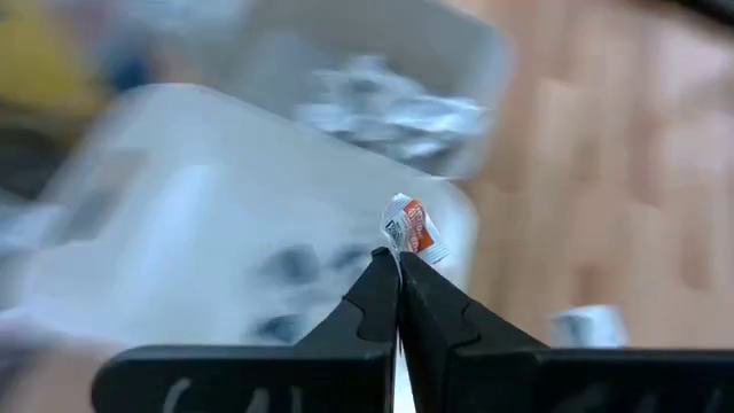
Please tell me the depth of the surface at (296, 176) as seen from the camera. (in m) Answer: 0.248 m.
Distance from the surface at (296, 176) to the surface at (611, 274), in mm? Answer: 272 mm.
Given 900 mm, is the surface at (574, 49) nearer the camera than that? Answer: Yes.
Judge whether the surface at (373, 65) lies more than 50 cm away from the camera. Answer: No.
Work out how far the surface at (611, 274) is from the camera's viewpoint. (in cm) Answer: 31.0 cm.
